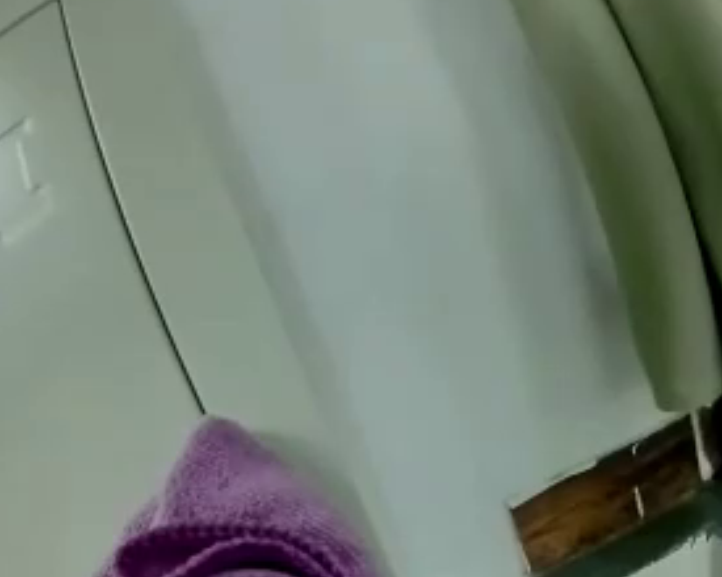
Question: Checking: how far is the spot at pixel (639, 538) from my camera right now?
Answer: Looks like 0.486 m.

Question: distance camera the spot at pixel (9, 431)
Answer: The depth is 0.099 m.

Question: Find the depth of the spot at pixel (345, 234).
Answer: Roughly 0.562 m.

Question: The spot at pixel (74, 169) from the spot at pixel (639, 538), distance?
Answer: It's about 0.795 m.

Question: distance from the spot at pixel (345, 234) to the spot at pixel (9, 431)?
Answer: roughly 0.486 m

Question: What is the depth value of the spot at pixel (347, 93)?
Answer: The camera is 0.596 m from the spot at pixel (347, 93).

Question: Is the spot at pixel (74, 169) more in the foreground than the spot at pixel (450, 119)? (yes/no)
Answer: Yes.

